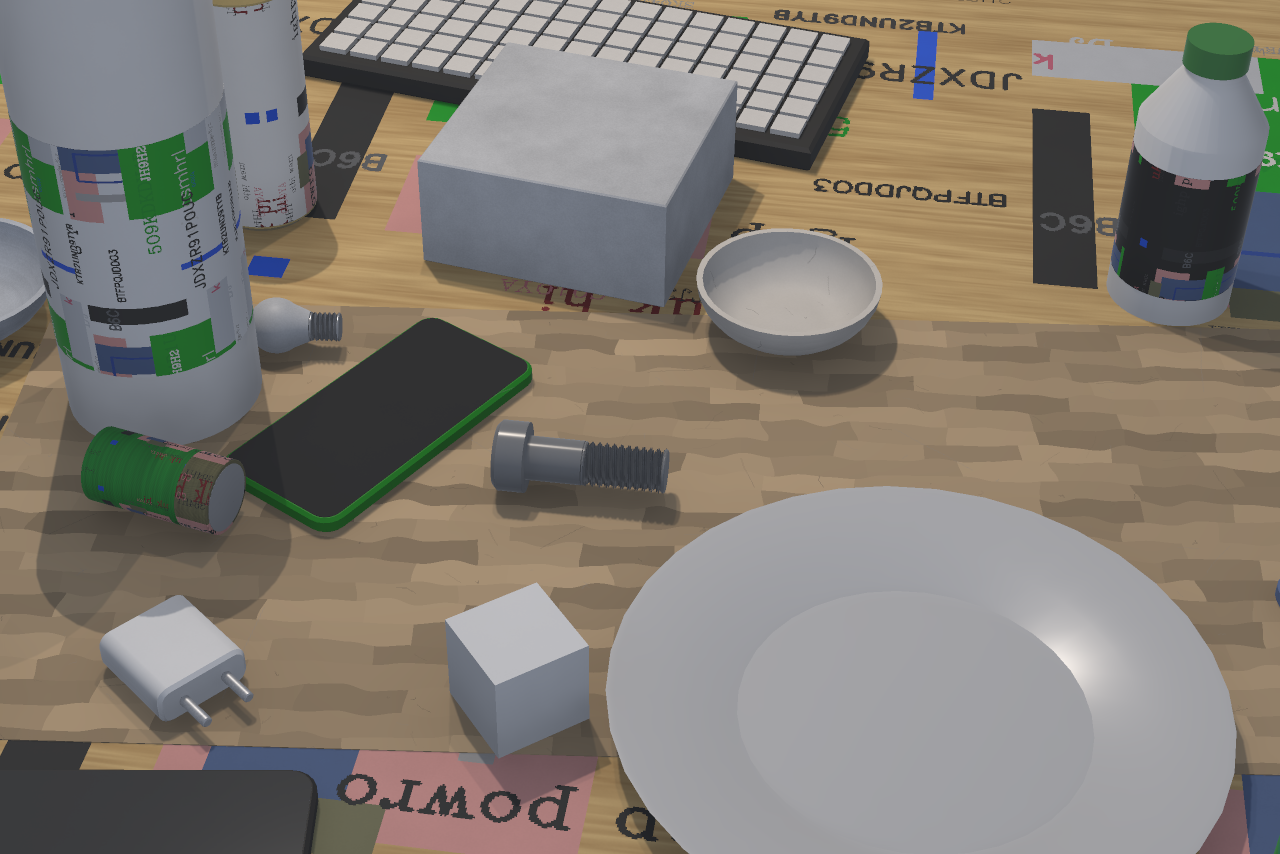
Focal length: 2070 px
[request] Please report the distance between the lens and the bowl at (788, 290).
[reply] 40.1 in
[request] How far is the bottle at (1190, 184) away from the keyboard at (471, 33)?
[reply] 17.3 in
[request] Of the battery at (163, 480) and the keyboard at (471, 33), which has the smaller depth?
[reply] the battery
[request] How far does the bowl at (788, 290) sit from the surface at (690, 302)?
[reply] 1.9 in
[request] Along the viewing direction, how far away is the bottle at (1190, 184)?
[reply] 37.7 in
[request] Estimate, in the real 3D scene, the distance from the surface at (1256, 151) to the battery at (163, 480).
[reply] 20.2 in
